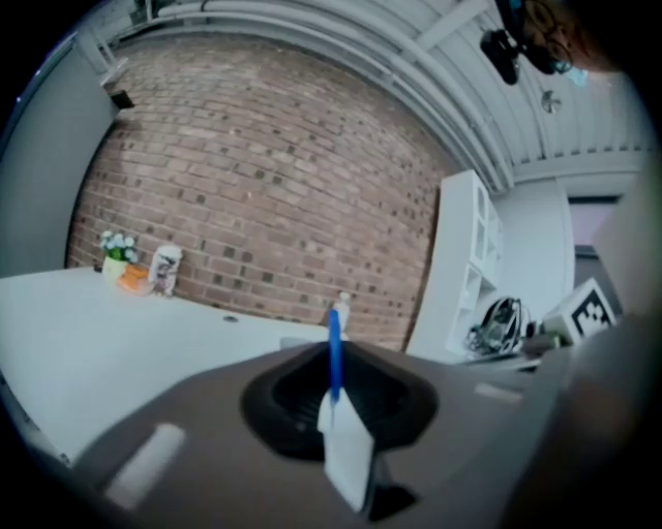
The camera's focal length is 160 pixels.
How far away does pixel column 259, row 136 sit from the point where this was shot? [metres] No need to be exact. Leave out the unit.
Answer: 0.54
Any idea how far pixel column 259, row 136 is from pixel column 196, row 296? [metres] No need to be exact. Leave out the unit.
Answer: 0.73
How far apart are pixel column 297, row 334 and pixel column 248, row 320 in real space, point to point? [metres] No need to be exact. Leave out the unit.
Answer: 0.19
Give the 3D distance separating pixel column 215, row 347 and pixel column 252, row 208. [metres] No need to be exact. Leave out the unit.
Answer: 0.51
